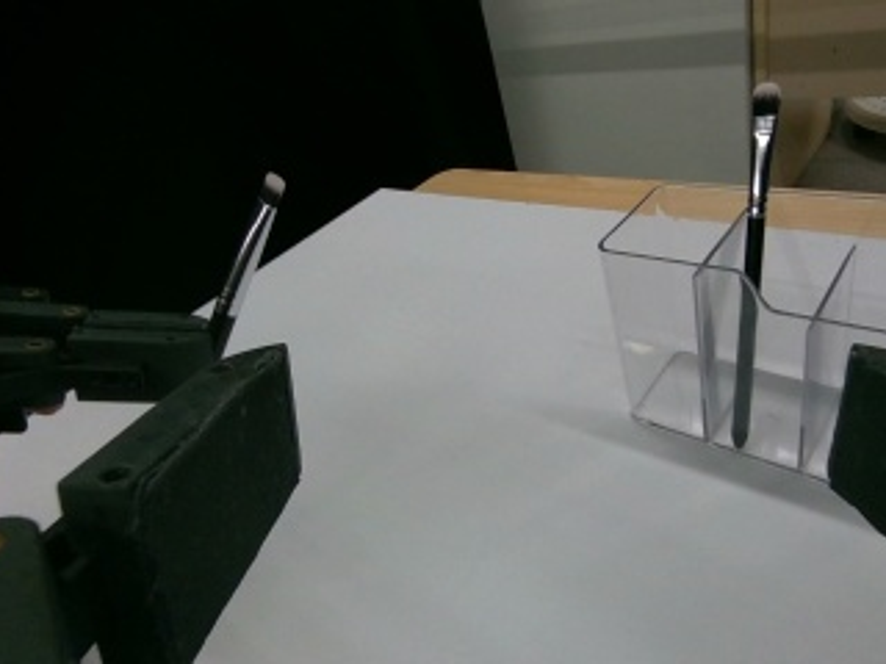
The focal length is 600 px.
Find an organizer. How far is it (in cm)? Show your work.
Position in the image: (873, 261)
Edges: (781, 466), (801, 193)
Span in the image = √((801 - 781)² + (466 - 193)²) = 274 px
Actual span ≈ 11.5 cm
Distance = focal length · actual span / span in the image = 600 · 11.5 / 274 = 25.2 cm
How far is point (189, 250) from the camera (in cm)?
129.6
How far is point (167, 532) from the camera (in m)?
0.061
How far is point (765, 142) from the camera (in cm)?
24.2
